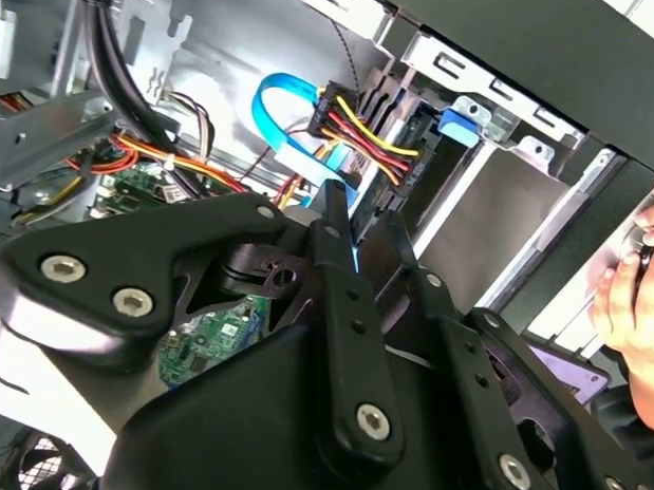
[INFO] point (441, 131) depth (from camera): 171 millimeters
[INFO] point (531, 358) camera distance: 112 millimeters
[INFO] point (284, 169) depth (from camera): 345 millimeters
[INFO] point (477, 79) distance to camera: 155 millimeters
[INFO] deeper object, point (153, 36) vs point (347, 458): Point (153, 36)
[INFO] measured distance point (347, 458) to point (38, 109): 213 millimeters
[INFO] point (38, 109) distance from lens: 193 millimeters
